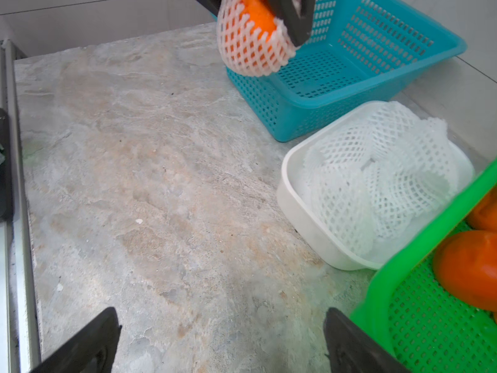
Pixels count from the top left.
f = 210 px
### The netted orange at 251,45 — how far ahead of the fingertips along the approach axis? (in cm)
14.4

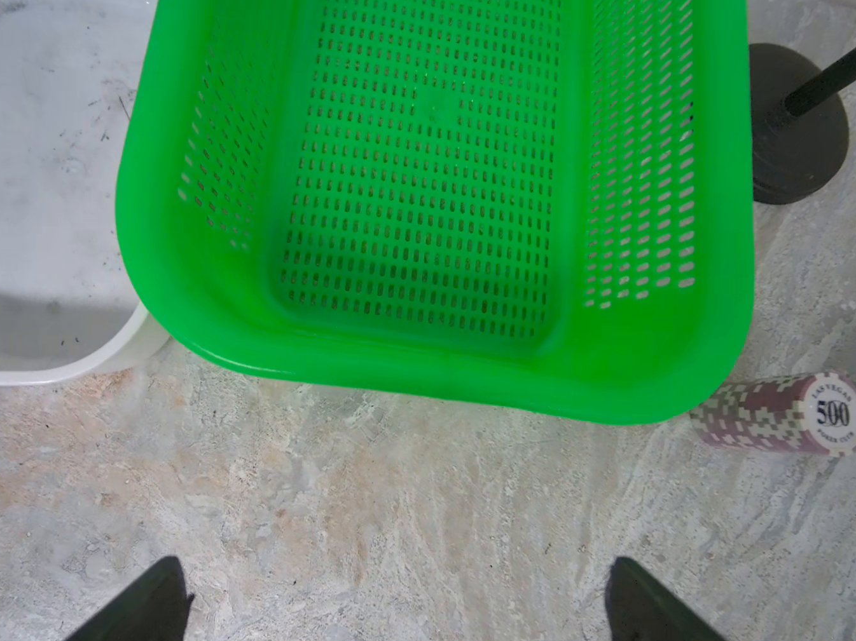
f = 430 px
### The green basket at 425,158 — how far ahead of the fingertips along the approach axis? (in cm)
23.7

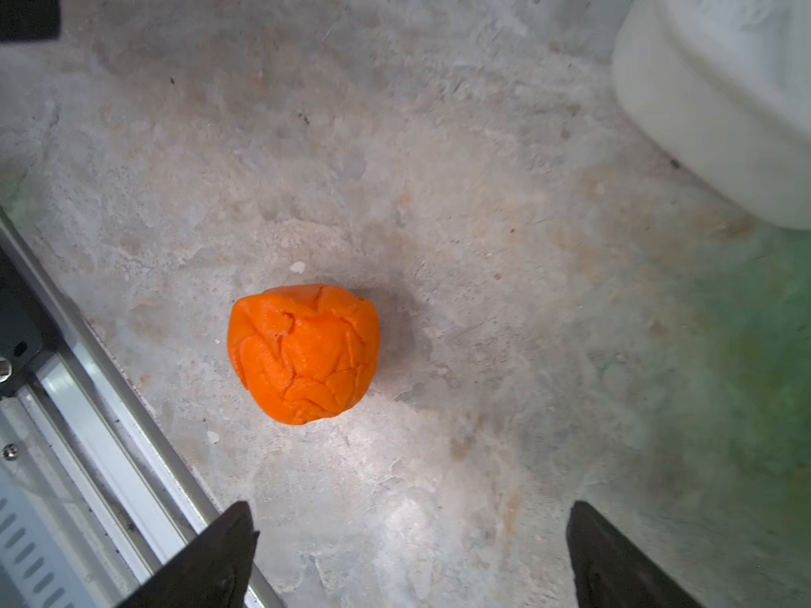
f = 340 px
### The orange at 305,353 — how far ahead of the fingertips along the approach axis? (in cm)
6.6

